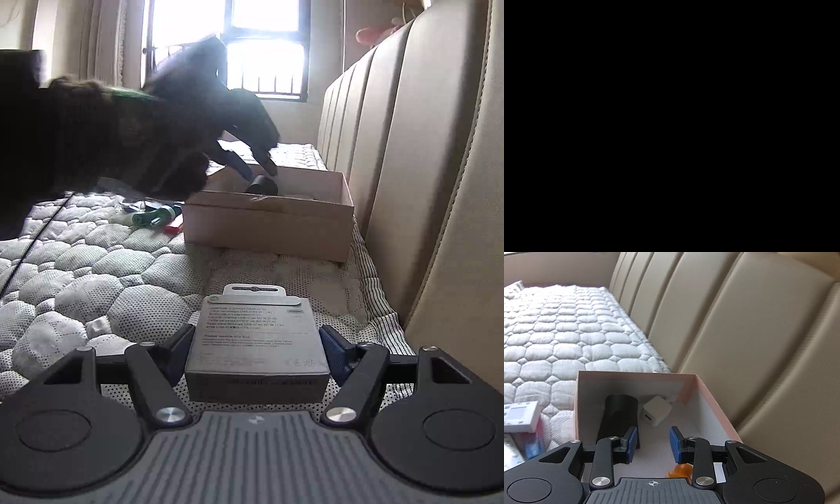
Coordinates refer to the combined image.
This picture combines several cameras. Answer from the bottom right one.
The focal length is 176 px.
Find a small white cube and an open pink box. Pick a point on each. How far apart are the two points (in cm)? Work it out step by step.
Small white cube: pixel (657, 413), depth ~ 27.5 cm
Open pink box: pixel (713, 402), depth ~ 26.6 cm
Difference in the image plane ~ 9.1 cm
Depth difference = 27.5 - 26.6 = 0.9 cm
Distance = sqrt(difference in the image plane**2 + depth difference**2) = sqrt(9.1**2 + 0.9**2) = 9.1 cm
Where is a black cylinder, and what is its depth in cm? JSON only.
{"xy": [619, 416], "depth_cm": 23.0}
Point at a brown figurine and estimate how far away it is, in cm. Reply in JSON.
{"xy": [679, 471], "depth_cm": 20.4}
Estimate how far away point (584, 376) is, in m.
0.24
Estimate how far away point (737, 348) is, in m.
0.26
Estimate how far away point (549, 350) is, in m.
0.36
